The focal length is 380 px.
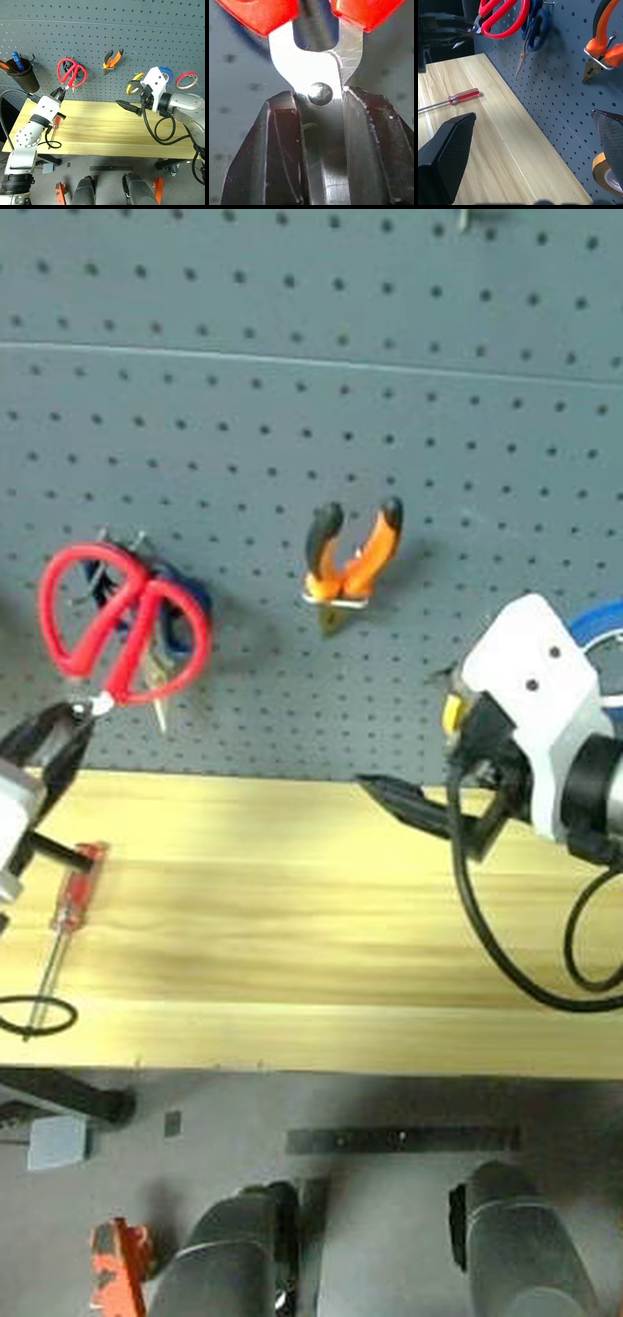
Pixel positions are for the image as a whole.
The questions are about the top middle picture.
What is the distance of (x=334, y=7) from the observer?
96mm

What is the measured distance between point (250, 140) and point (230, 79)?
0.508ft

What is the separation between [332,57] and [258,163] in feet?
0.124

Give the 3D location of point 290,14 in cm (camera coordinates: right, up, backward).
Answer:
(-0.5, 2.2, -9.4)

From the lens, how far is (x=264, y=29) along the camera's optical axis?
3.71 inches

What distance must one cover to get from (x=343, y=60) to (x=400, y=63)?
0.167 m

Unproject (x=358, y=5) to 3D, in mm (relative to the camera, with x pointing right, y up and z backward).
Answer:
(12, 25, -95)

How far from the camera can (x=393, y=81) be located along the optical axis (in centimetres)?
26.2

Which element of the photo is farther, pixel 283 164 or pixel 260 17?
pixel 260 17

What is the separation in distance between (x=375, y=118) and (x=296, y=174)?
0.024m

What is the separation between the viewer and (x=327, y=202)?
0.103 meters

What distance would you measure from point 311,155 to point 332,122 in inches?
0.41

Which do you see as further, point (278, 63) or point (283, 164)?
point (278, 63)

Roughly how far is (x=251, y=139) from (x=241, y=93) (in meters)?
0.159

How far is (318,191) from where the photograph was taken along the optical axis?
102 mm

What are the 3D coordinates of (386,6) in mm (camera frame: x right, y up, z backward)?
(19, 25, -97)

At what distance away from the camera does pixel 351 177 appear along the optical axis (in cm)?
9.7

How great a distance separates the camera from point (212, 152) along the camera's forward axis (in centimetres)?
25.2

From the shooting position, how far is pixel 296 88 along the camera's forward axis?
0.099 m

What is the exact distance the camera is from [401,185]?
0.228ft
